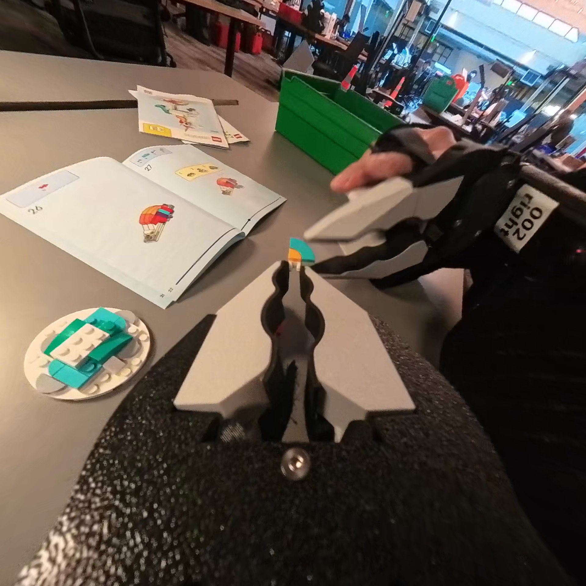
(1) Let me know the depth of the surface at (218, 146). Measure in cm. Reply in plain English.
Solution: The camera is 39.7 cm from the surface at (218, 146).
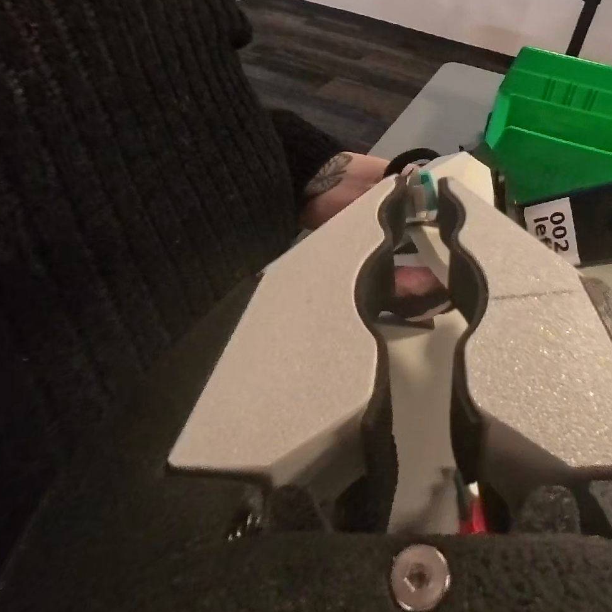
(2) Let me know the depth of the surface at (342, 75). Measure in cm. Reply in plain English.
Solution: The camera is 229.9 cm from the surface at (342, 75).
